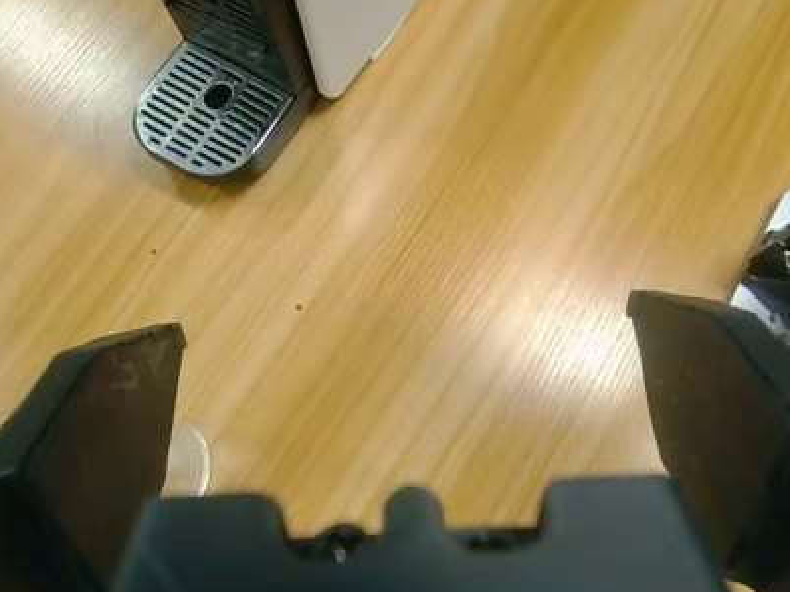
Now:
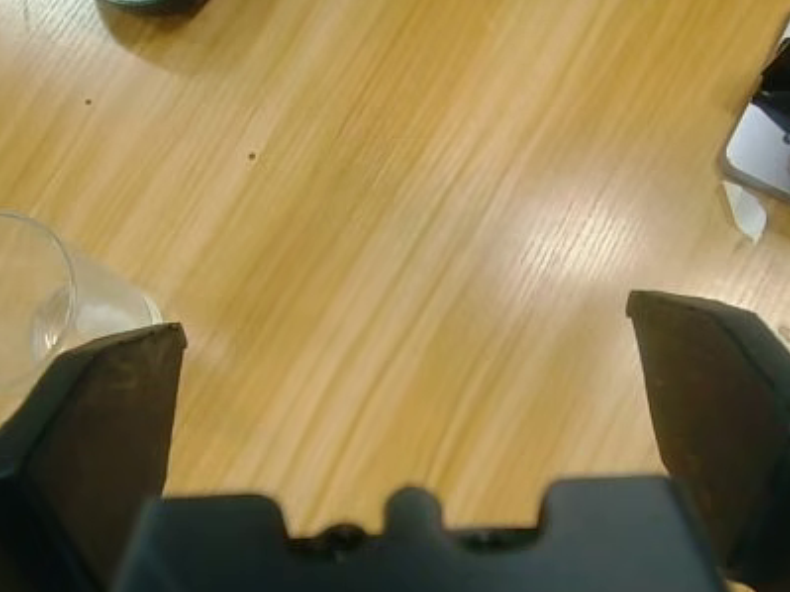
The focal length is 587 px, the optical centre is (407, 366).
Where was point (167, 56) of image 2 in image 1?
[228, 216]
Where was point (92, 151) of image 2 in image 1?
[154, 296]
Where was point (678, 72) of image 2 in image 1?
[676, 251]
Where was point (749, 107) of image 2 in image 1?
[739, 287]
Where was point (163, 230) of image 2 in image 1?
[214, 371]
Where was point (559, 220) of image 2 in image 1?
[572, 378]
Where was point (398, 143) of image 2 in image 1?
[430, 302]
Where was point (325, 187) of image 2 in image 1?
[363, 338]
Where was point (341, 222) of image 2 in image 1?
[376, 371]
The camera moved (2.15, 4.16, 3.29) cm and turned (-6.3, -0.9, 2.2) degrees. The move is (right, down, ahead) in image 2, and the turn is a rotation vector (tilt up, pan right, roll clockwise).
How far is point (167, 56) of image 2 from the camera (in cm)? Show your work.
In image 1: (228, 216)
Lens distortion: small
Corrected for the turn = (228, 216) rotated by (6.3, 0.9, -2.2) degrees = (225, 153)
Shift in y = 153 - 56 = 97 px
Pixels from centre = 153 - 366 = -213 px
Depth = (focal length * move down - pixels from centre * move ahead) / shift = (587 * 4.16 - (-213) * 3.29) / 97 = (2441.92 - (-700.77)) / 97 = 3142.69 / 97 = 32.4 cm
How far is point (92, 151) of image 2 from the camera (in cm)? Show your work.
In image 1: (154, 296)
Lens distortion: small
Corrected for the turn = (154, 296) rotated by (6.3, 0.9, -2.2) degrees = (157, 240)
Shift in y = 240 - 151 = 89 px
Pixels from centre = 240 - 366 = -126 px
Depth = (focal length * move down - pixels from centre * move ahead) / shift = (587 * 4.16 - (-126) * 3.29) / 89 = (2441.92 - (-414.54)) / 89 = 2856.46 / 89 = 32.1 cm
